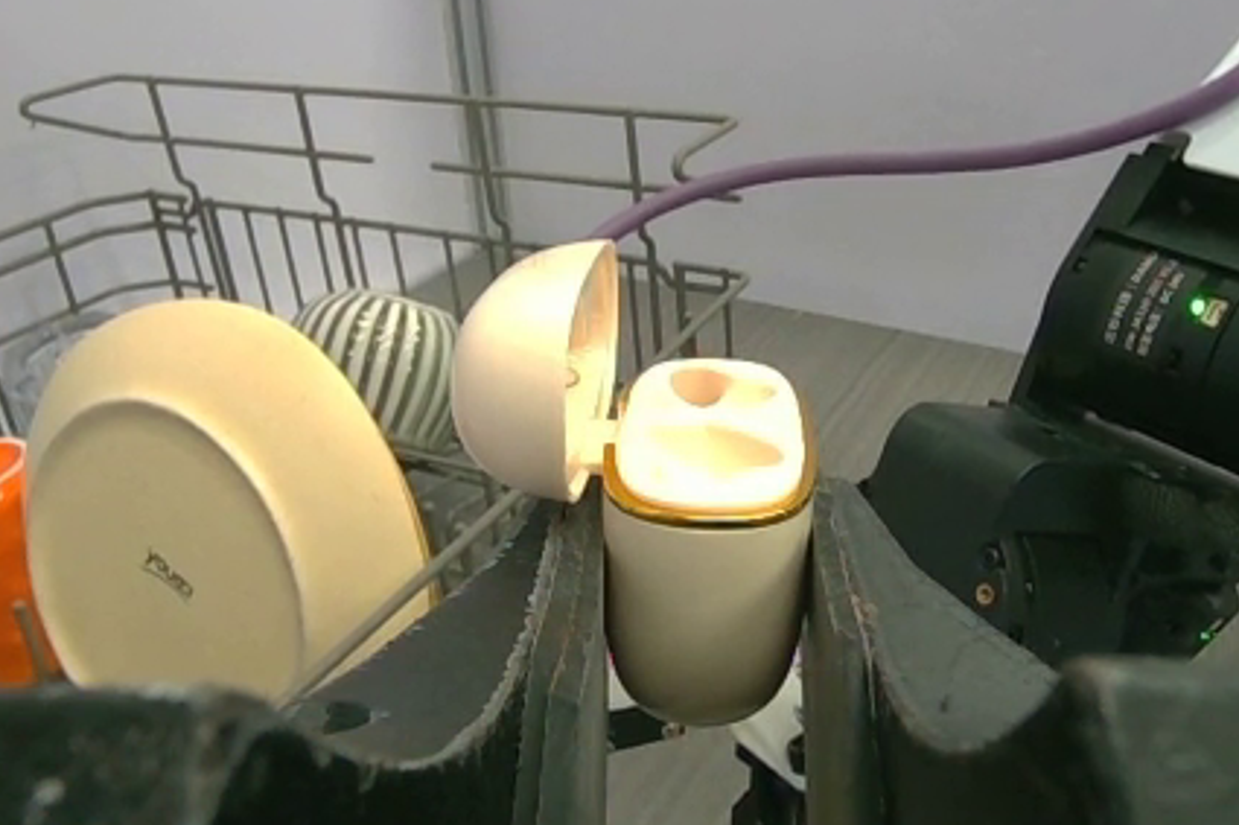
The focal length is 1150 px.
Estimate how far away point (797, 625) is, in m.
0.124
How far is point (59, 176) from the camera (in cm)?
70.9
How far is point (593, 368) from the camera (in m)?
0.132
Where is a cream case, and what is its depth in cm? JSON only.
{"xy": [704, 453], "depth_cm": 12.0}
